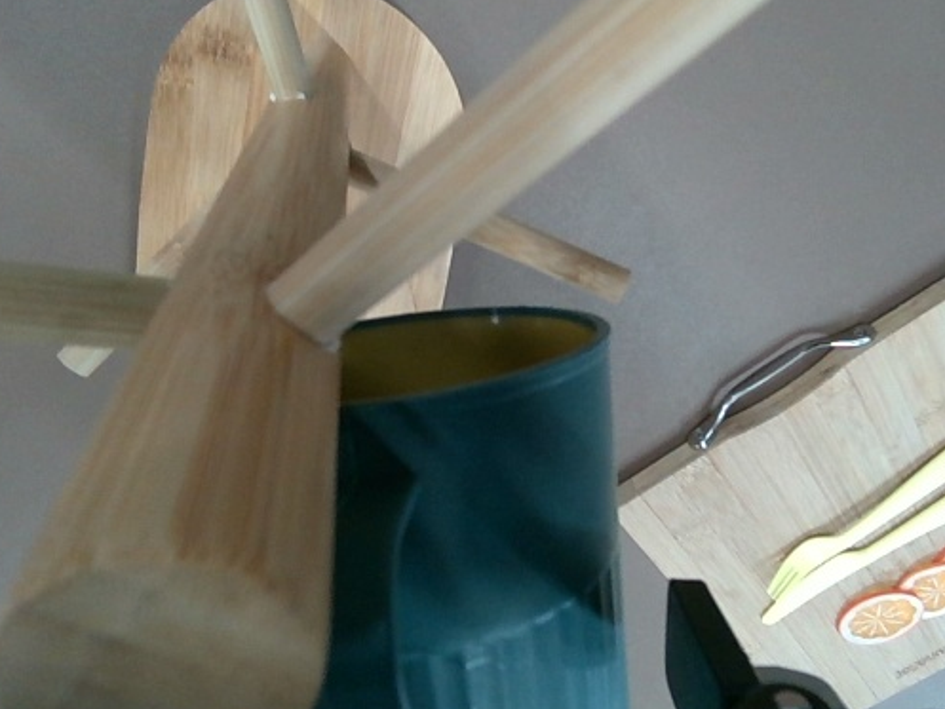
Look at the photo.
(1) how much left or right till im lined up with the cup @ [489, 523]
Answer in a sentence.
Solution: I'd say 0.4 in right.
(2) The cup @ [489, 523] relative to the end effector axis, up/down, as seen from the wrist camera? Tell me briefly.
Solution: Should be 1.7 in up.
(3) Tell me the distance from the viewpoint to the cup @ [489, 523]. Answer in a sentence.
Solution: The camera is 3.8 in from the cup @ [489, 523].
